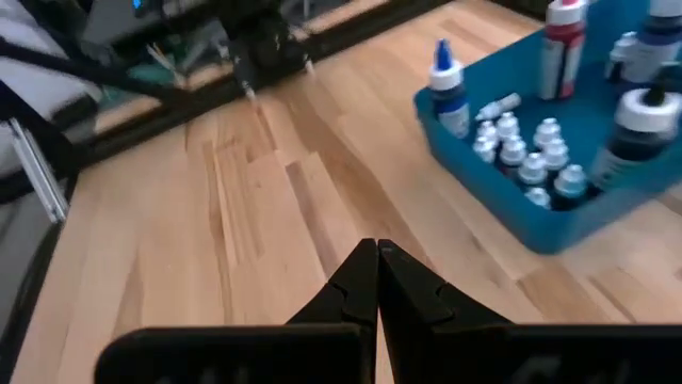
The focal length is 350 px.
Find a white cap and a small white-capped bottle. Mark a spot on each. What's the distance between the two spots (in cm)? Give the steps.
White cap: pixel (531, 171), depth: about 27.8 cm
Small white-capped bottle: pixel (548, 132), depth: about 29.0 cm
Difference across the image: about 3.9 cm
Depth difference = 29.0 - 27.8 = 1.2 cm
Straight-line distance = sqrt(difference across the image^2 + depth difference^2) = sqrt(3.9^2 + 1.2^2) = 4.1 cm
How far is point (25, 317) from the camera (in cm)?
38.3
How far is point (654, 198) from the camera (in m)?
0.273
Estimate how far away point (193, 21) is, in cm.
86.4
